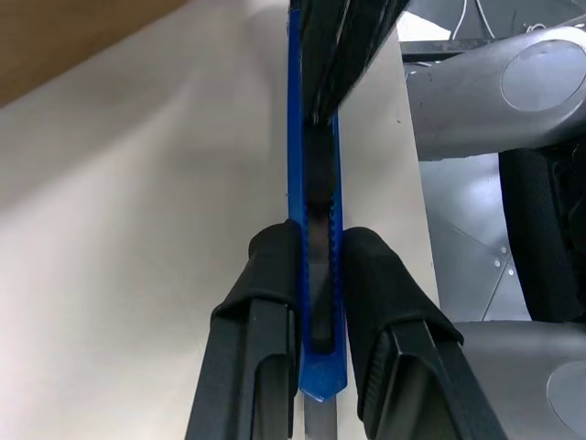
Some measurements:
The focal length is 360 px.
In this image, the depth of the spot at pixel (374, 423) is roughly 0.07 meters.
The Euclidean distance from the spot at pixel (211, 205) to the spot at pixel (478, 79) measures 0.27 meters.
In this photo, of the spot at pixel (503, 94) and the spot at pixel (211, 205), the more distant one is the spot at pixel (503, 94).
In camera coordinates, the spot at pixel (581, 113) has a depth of 0.25 meters.
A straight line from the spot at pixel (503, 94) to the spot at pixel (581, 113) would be 0.05 meters long.
